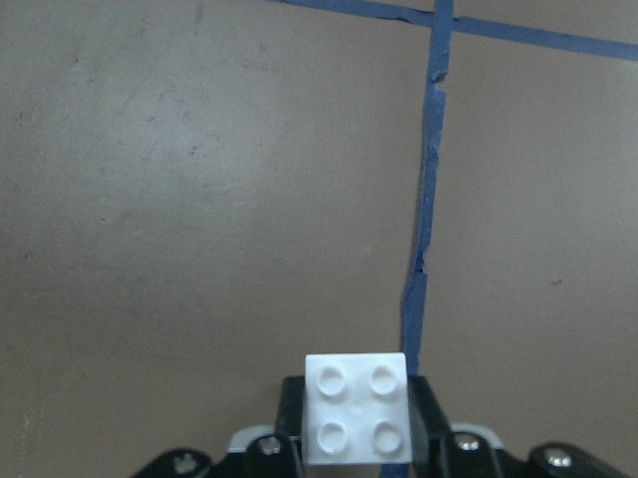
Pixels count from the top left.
Which one is less deep in the scene, the spot at pixel column 76, row 162 or the spot at pixel column 348, row 444? Answer in JSON.
Answer: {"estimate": "spot at pixel column 348, row 444"}
How much distance lies between the spot at pixel column 388, row 114 and the spot at pixel column 348, row 444, point to point in mm? Answer in JSON.
Answer: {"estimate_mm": 143}
Tell me: the spot at pixel column 328, row 130 or the spot at pixel column 277, row 427, which is nearer the camera? Answer in JSON.
Answer: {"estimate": "spot at pixel column 277, row 427"}
How far from the spot at pixel column 277, row 427 is the spot at pixel column 121, row 165 in mm? Answer in JSON.
Answer: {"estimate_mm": 136}
The spot at pixel column 570, row 135 is how far from the camera in mm? Answer in JSON.
Answer: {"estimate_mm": 214}
